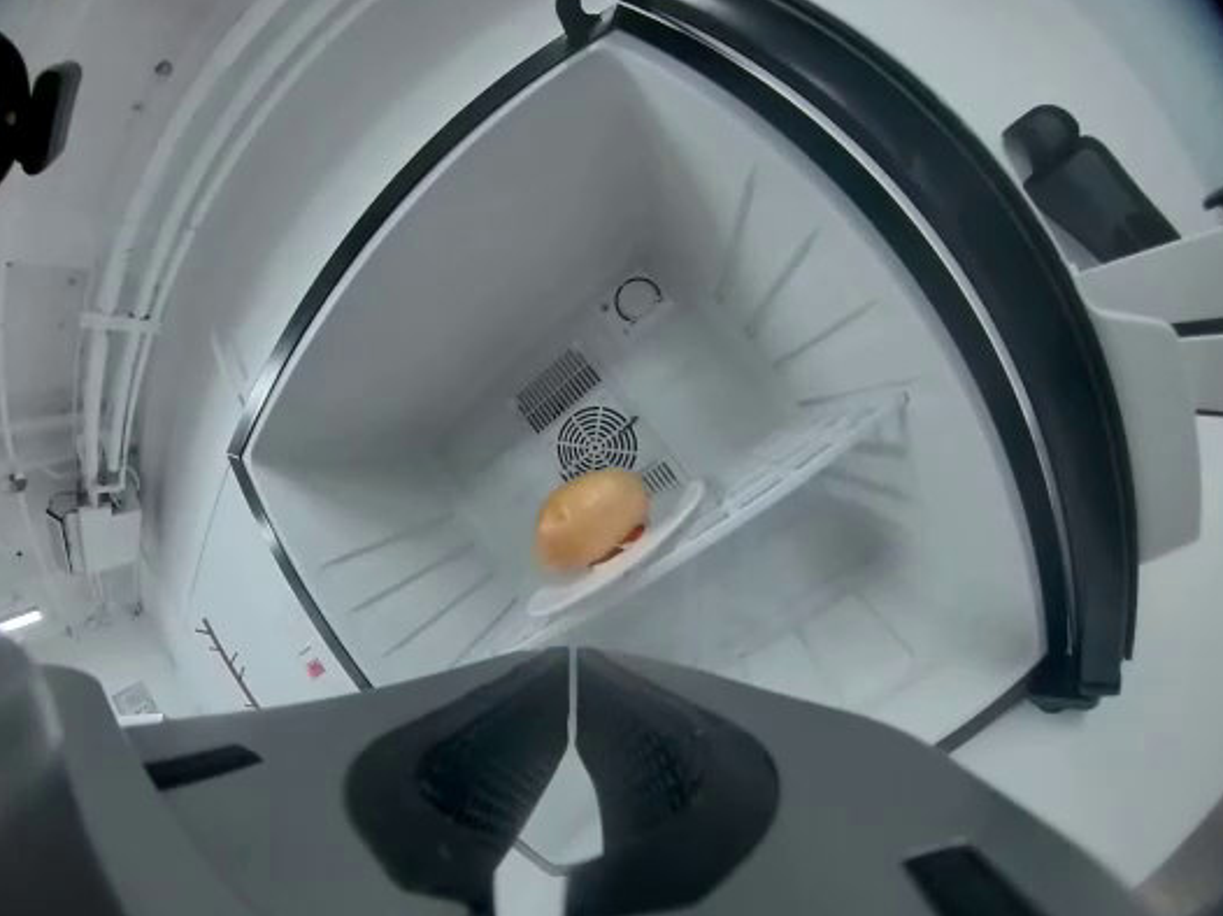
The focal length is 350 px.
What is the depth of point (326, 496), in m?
0.259
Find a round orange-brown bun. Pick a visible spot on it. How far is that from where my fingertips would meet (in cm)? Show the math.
Where the fingertips would meet: at (555, 641), depth ≈ 10.7 cm
Round orange-brown bun: at (598, 510), depth ≈ 23.0 cm
Ahead = object depth − fingertip depth = 23.0 − 10.7 = 12.3 cm
Right of the fingertips ≈ 2.1 cm
Down from the fingertips ≈ -3.0 cm
Total distance = √(ahead² + right² + down²) = √(12.3² + 2.1² + (-3.0)²) = 12.8 cm
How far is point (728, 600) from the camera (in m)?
0.335
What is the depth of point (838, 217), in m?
0.103
